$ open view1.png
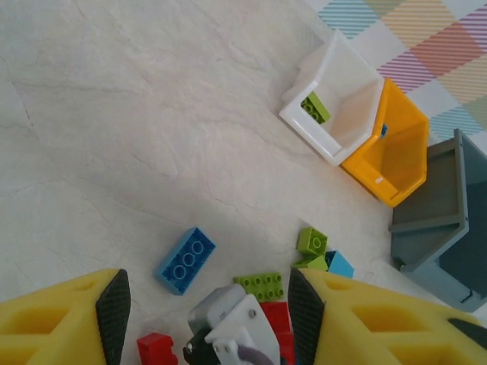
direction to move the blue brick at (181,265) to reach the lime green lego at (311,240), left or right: right
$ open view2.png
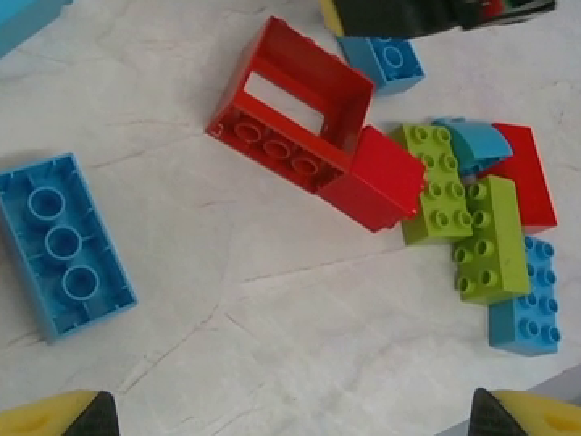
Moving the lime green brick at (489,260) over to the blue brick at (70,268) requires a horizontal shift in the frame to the left.
